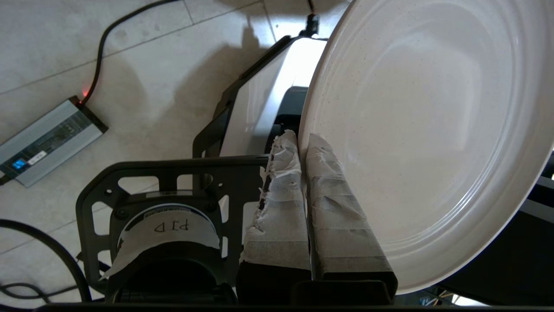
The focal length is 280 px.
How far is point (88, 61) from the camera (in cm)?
62.1
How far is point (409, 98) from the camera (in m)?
0.163
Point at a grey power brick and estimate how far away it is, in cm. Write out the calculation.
Location: (47, 141)
Edge pixels: (32, 124), (60, 165)
Size in pixels = sqrt((60 - 32)^2 + (165 - 124)^2) = 50 px
Physical size ≈ 10.2 cm
Distance = focal length * physical size / size in pixels = 280 * 10.2 / 50 = 57.1 cm
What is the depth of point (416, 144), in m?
0.176
